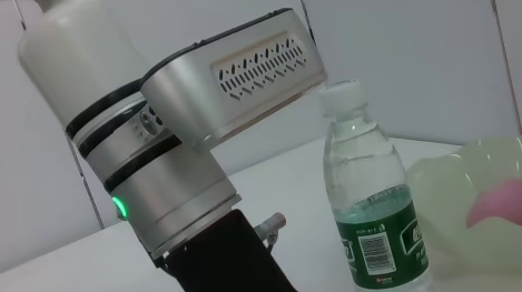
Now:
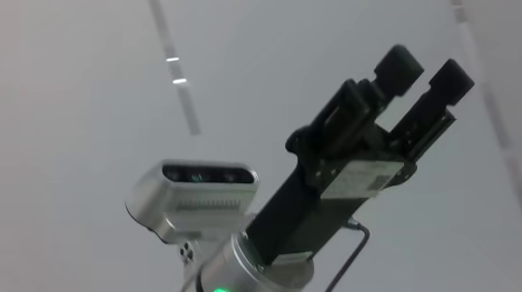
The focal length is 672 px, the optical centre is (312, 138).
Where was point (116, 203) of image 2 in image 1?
out of view
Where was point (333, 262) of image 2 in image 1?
hidden
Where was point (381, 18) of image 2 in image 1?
out of view
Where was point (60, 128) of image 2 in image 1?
out of view
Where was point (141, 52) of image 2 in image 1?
out of view
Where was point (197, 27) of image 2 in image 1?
out of view
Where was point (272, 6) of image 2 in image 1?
out of view
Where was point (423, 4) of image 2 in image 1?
out of view
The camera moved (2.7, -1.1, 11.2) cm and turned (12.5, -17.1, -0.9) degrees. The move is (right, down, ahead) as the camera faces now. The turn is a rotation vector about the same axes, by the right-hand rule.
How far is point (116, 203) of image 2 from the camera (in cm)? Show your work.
Match in image 1: out of view, so can't triangulate
Estimated depth ≈ 83.3 cm
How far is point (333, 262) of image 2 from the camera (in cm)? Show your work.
Match in image 1: hidden, so can't triangulate
Estimated depth ≈ 88.5 cm
